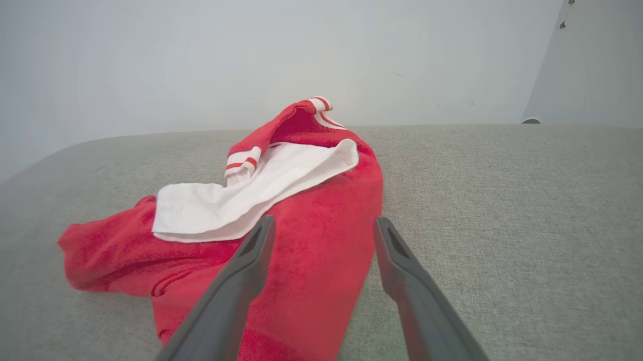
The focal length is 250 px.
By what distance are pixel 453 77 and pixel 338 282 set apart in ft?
1.550

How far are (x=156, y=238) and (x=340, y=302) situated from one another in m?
0.112

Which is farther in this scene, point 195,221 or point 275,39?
point 275,39

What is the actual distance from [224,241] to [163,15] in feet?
1.878

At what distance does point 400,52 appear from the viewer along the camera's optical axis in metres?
0.453

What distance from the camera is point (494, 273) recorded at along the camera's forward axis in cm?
15.0

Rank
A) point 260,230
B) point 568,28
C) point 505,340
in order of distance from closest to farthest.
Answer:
point 260,230, point 505,340, point 568,28

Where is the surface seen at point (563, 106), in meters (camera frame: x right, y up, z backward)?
(0.503, 0.154, -0.496)

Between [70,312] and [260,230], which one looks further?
[70,312]

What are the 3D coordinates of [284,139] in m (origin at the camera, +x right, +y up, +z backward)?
(-0.029, 0.033, -0.198)

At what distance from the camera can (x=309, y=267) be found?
123mm

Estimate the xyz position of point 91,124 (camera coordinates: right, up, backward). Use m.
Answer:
(-0.681, 0.165, -0.715)

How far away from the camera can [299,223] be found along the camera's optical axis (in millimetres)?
130

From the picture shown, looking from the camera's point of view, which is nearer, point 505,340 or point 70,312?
point 505,340

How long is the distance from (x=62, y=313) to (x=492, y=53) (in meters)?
0.637

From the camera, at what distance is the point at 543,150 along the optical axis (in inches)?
9.81

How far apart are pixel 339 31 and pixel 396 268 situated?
47.9 cm

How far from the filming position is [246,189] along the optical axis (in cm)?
15.2

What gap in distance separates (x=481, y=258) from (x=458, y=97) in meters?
0.415

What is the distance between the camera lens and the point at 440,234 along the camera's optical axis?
0.175m

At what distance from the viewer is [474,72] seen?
17.59 inches

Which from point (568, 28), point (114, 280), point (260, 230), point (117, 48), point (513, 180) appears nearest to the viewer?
point (260, 230)

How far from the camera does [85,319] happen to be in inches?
6.61
